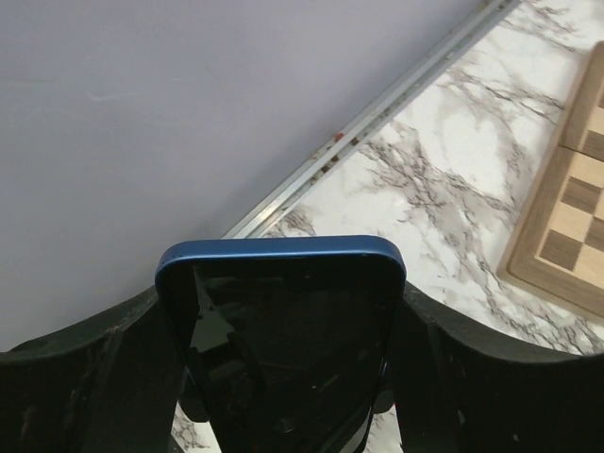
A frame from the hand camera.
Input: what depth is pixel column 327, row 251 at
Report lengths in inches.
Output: Maybe 4.2 inches.
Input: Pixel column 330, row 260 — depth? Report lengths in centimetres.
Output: The camera is 10.8 centimetres from pixel column 330, row 260.
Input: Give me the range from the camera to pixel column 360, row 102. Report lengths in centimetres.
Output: About 43.2 centimetres from the camera.
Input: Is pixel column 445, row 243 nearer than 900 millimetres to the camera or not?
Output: Yes.
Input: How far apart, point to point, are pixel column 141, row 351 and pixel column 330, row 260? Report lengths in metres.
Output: About 0.056 metres.
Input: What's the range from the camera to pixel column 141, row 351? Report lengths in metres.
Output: 0.094 metres, roughly.
